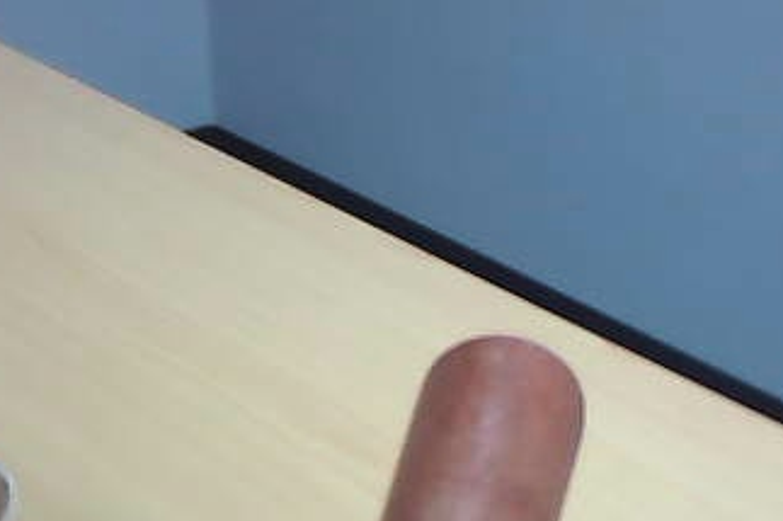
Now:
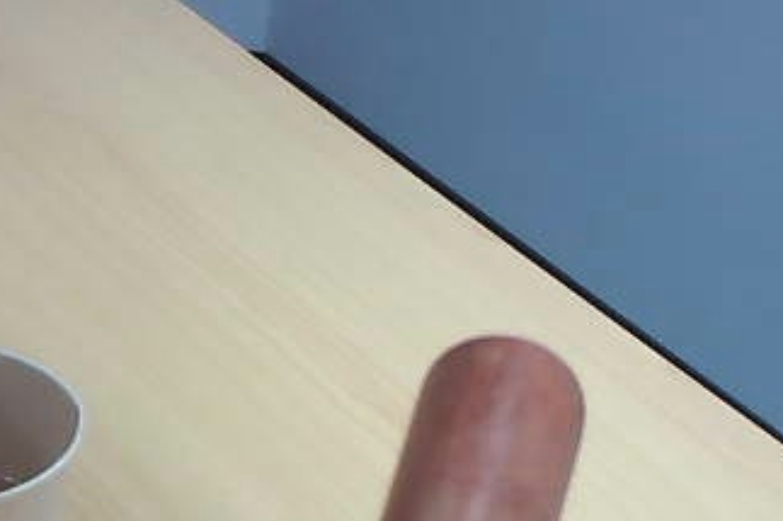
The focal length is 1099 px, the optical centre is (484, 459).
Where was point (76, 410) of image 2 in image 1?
[5, 483]
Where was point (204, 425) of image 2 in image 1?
[162, 485]
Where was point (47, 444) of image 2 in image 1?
out of view
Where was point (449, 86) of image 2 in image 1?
[395, 129]
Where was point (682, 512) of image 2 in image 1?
[642, 490]
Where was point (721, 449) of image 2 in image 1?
[674, 423]
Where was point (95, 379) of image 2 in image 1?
[51, 460]
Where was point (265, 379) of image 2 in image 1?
[217, 432]
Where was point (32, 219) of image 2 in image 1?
out of view
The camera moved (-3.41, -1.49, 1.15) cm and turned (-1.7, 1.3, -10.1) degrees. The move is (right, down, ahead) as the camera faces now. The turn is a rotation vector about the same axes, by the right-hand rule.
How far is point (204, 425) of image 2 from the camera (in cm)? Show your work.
Match in image 1: (162, 485)
Lens distortion: small
Without the rotation = (162, 485) rotated by (1.7, -1.3, 10.1) degrees = (138, 393)
Disparity in x = 138 - 204 = -66 px
Pixels from centre = 138 - 484 = -346 px
Depth = (focal length * move right - pixels from centre * move ahead) / disparity = (1099 * (-3.41) - (-346) * 1.15) / (-66) = (-3747.59 - (-397.9)) / (-66) = -3349.69 / (-66) = 50.8 cm
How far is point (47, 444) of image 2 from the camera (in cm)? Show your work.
Match in image 1: out of view, so can't triangulate
Estimated depth ≈ 37.4 cm
